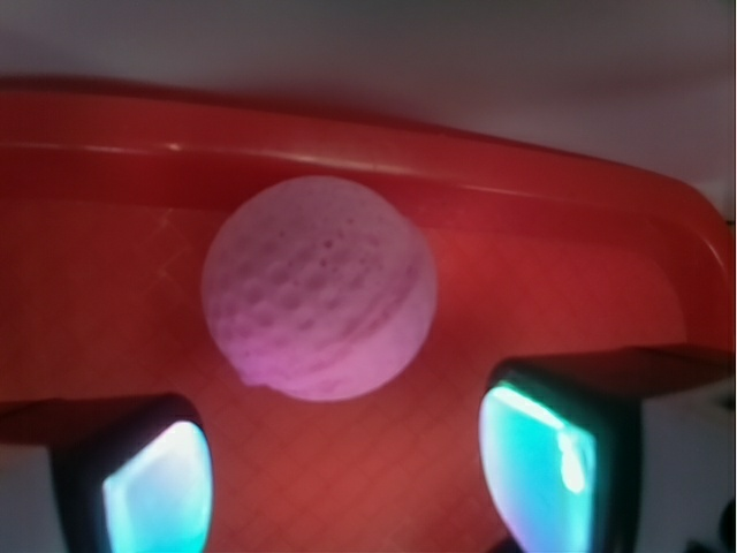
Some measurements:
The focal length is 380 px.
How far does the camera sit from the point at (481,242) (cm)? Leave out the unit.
11.9

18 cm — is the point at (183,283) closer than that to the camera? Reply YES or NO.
YES.

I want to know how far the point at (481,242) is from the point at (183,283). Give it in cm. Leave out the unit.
9.0

